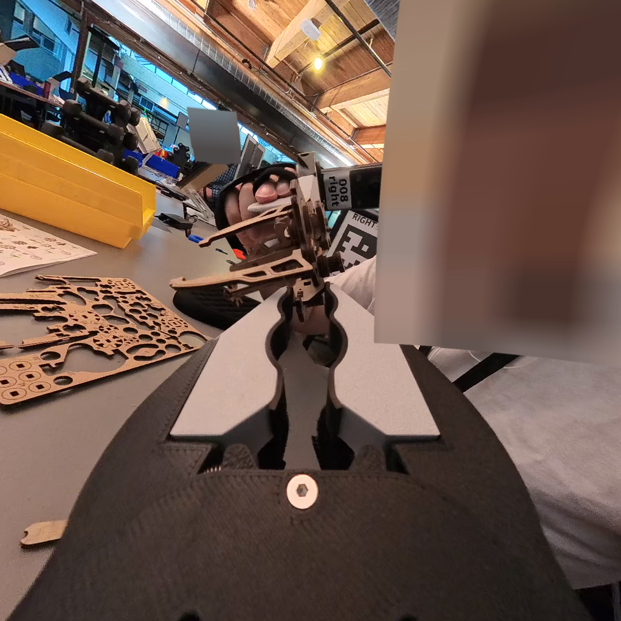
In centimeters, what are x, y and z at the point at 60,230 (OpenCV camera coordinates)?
(-38.7, -12.5, 40.5)

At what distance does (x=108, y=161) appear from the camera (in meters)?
0.873

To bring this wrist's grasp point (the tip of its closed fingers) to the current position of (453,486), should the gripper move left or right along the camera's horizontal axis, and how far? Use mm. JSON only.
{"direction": "right", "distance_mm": 30}

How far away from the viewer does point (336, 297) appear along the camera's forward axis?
4.69 inches

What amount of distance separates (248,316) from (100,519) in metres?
0.070

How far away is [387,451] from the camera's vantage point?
0.207ft

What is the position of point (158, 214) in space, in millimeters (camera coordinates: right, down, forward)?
(-549, -346, 942)

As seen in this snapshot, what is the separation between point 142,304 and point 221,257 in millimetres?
428

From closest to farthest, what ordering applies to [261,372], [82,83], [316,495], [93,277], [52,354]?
[316,495] < [261,372] < [52,354] < [93,277] < [82,83]

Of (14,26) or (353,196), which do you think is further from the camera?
(14,26)

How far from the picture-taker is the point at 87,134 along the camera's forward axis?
34.50 inches

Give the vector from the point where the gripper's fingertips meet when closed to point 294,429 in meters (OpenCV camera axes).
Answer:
(-0.016, 0.133, 0.106)

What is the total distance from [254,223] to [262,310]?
0.069 metres

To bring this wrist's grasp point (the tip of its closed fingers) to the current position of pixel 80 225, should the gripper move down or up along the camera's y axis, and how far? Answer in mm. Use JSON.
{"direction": "up", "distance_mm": 121}

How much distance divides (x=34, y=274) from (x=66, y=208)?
0.180m

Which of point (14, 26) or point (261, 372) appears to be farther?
point (14, 26)

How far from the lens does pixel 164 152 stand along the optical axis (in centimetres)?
336.8

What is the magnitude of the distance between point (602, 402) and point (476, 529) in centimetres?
26.6

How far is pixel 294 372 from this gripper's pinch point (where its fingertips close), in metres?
0.230

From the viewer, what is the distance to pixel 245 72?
15.848ft

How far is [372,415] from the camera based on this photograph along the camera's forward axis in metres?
0.068

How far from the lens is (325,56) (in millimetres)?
4286

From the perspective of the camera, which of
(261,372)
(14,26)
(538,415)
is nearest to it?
(261,372)

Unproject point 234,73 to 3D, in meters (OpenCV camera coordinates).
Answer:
(-1.423, -4.433, 4.869)

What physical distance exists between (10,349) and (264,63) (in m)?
6.361

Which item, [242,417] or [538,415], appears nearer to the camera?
[242,417]

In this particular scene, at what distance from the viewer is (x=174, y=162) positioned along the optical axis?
3.215 metres
